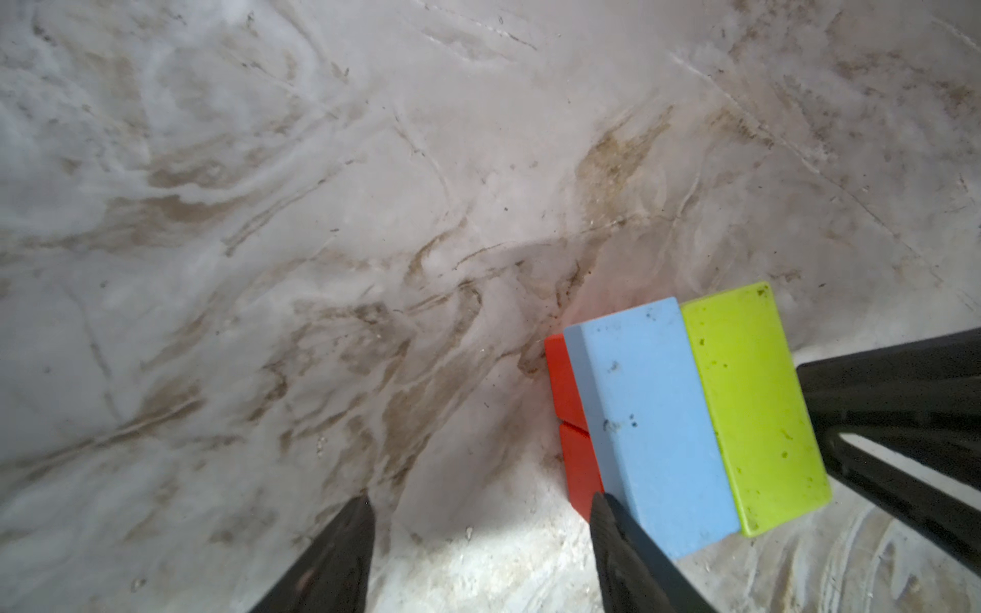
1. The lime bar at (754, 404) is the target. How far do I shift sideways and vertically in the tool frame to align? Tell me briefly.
Go 7.6 cm to the right and 2.6 cm up.
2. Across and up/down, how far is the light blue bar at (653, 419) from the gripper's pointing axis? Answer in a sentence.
The gripper should go 4.5 cm to the right and 2.6 cm up.
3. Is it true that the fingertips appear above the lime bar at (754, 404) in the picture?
No.
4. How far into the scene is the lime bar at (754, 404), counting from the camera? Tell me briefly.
9.6 cm from the camera.
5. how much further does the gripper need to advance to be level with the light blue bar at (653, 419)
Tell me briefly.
About 0.9 cm, forward only.
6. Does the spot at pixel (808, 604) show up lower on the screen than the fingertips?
Yes.
